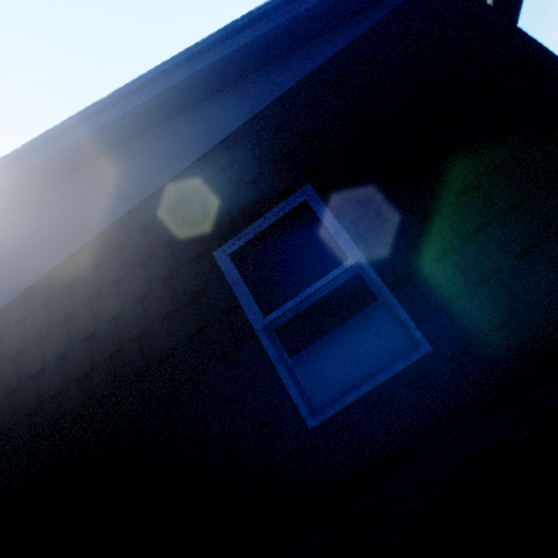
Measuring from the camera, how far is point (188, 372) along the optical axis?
3.71m

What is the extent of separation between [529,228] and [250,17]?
2.74m

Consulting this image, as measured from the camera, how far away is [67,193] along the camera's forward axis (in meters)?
4.53

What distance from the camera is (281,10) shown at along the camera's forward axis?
137 inches

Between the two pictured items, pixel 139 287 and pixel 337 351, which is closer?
pixel 139 287

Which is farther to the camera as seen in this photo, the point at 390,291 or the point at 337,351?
the point at 337,351

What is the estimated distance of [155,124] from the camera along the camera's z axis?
14.0ft

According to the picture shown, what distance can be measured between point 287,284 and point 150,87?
4.57 metres

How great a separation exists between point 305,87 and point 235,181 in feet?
3.59

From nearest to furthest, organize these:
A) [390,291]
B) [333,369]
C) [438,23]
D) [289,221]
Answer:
1. [390,291]
2. [438,23]
3. [289,221]
4. [333,369]

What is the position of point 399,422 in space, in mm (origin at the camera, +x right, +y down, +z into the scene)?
(802, 945, 3157)

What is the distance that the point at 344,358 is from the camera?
13.3 meters

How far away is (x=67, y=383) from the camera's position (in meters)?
4.07

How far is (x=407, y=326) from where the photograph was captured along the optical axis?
127 inches

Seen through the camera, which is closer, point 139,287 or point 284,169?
point 284,169

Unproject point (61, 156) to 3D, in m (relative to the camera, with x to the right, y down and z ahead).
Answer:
(-2.13, -1.19, 4.08)

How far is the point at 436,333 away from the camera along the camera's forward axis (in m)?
3.17

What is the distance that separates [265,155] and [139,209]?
1360 millimetres

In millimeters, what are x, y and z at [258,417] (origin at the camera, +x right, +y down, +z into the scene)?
(-163, 1014, 3466)

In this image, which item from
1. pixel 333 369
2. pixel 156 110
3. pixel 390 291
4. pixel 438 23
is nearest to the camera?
pixel 390 291

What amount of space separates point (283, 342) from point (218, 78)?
815 centimetres

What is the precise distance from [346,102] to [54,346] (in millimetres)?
3516
